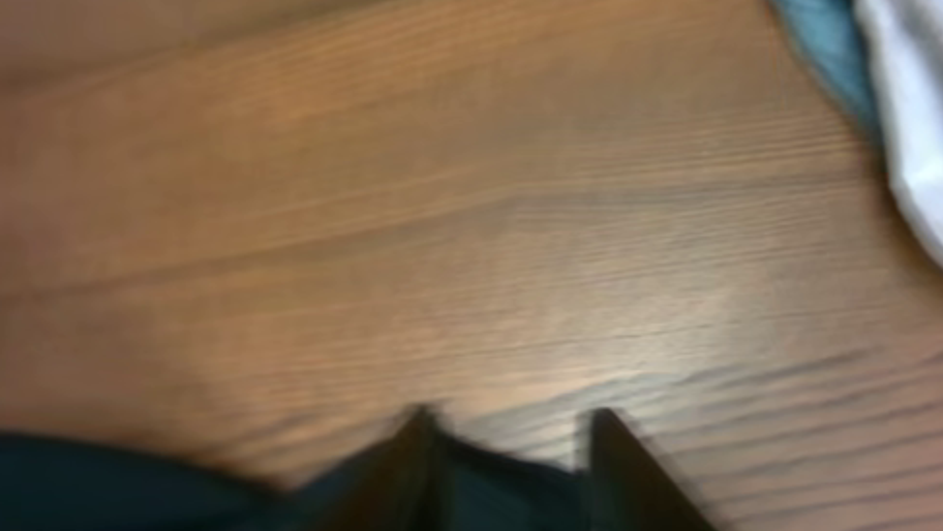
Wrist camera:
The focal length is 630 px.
Q: Work out how much the end effector should move sideways and vertically to point at the fabric at 6,495. [inches]
A: left by 10.5, down by 7.9
Q: Let me know the depth of the fabric at 6,495. [inches] Leave out the unit.
A: 12.9
